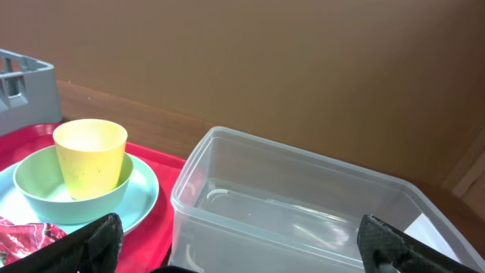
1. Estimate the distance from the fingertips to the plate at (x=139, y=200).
Roughly 10.7 inches
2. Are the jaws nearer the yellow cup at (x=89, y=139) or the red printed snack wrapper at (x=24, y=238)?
The red printed snack wrapper
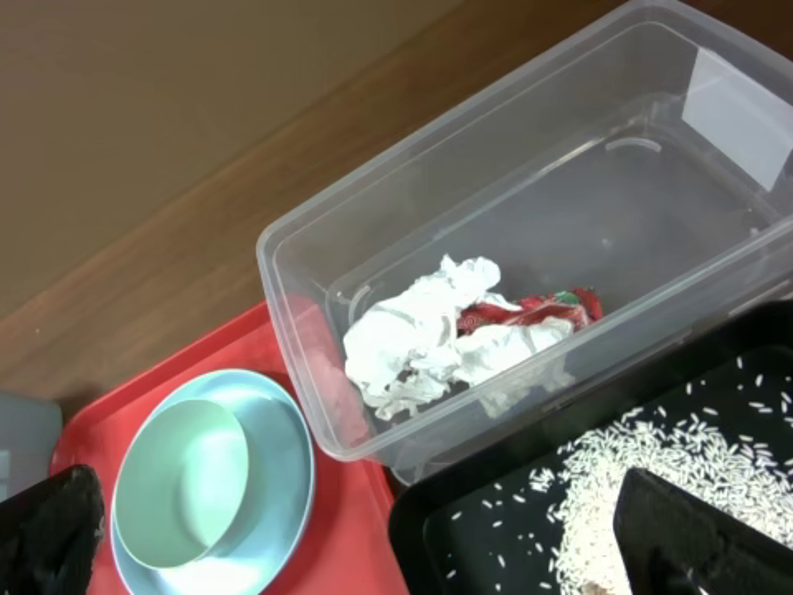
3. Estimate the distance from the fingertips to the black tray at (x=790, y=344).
Roughly 13.0 inches
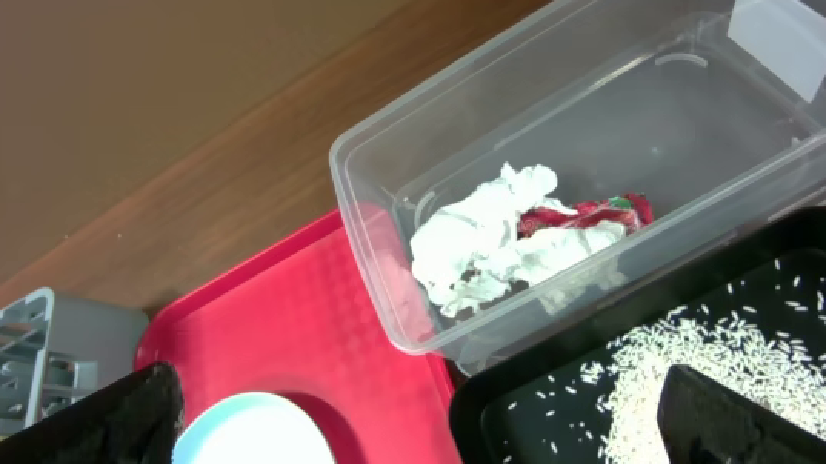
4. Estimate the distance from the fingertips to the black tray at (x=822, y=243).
Roughly 12.9 inches
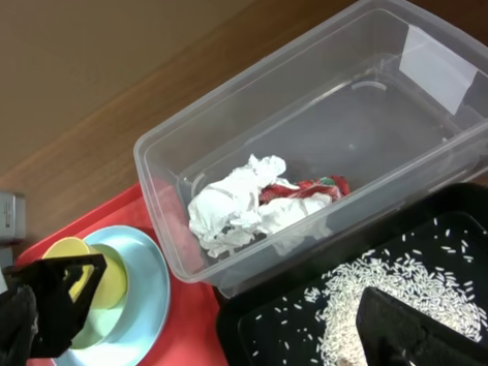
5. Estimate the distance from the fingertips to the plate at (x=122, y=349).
Roughly 13.1 inches
